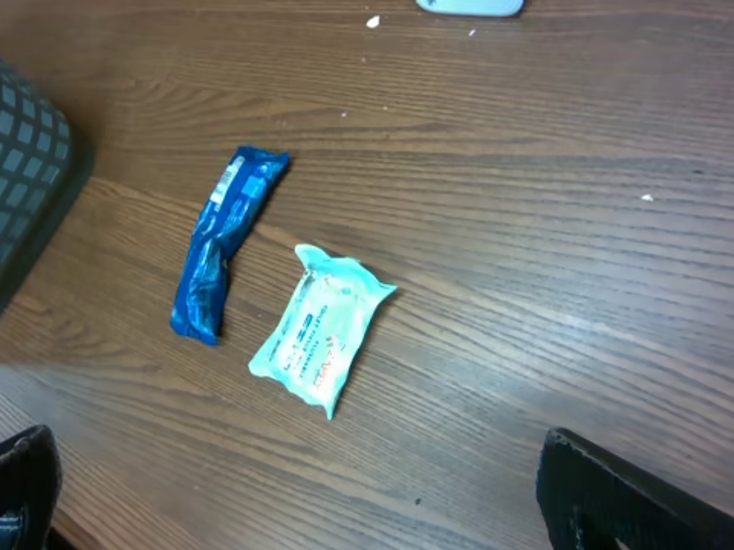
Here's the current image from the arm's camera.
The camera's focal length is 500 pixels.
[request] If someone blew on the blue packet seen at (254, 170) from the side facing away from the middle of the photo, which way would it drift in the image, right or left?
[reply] right
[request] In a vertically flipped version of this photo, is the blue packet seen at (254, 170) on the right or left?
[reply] left
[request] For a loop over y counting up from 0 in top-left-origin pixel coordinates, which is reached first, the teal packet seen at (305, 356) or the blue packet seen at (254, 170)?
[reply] the blue packet
